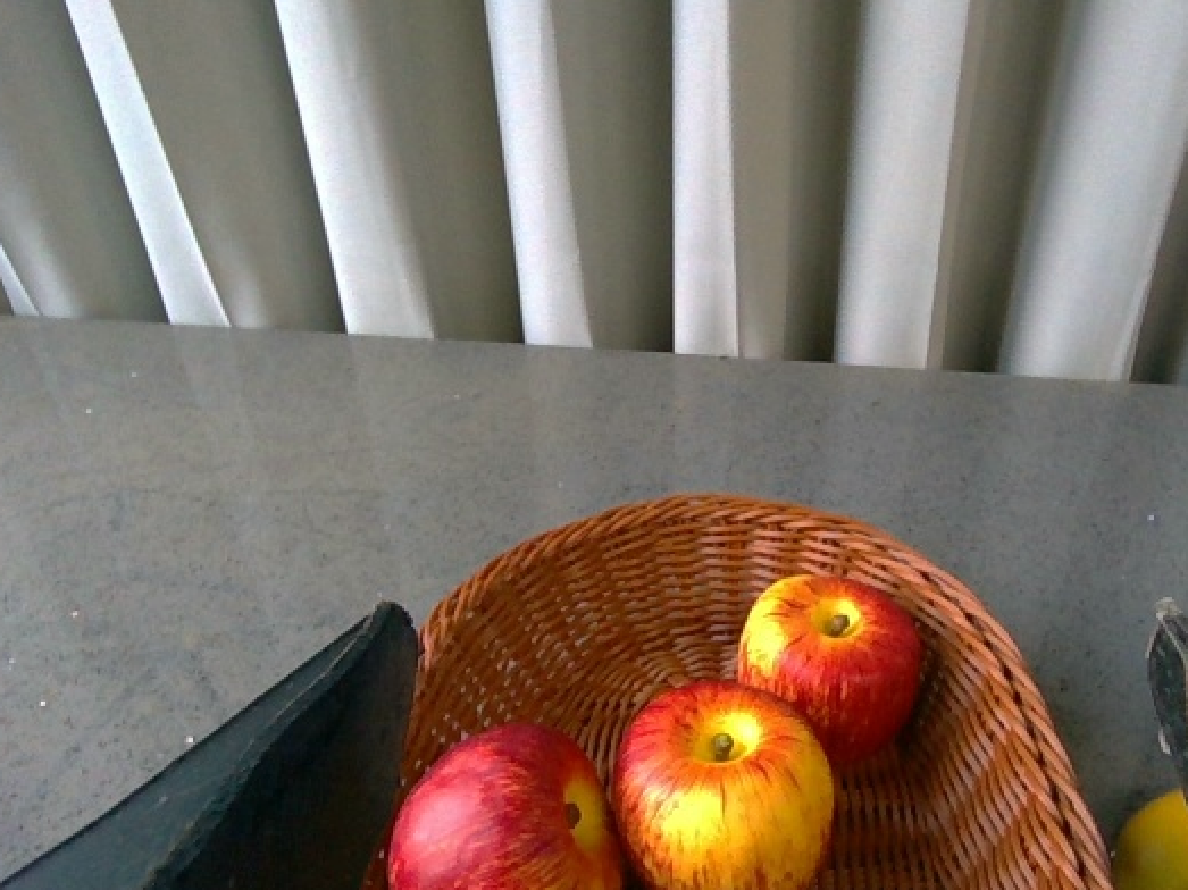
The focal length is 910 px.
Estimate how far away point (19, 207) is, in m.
0.71
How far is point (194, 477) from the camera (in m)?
0.57
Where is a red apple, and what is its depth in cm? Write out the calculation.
Pixel: (832, 643)
Endpoints: (764, 594), (906, 719)
Apparent size = √((906 - 764)² + (719 - 594)²) = 189 px
Real size ≈ 7.1 cm
Depth = focal length · real size / apparent size = 910 · 7.1 / 189 = 34.2 cm
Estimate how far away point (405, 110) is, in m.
0.63
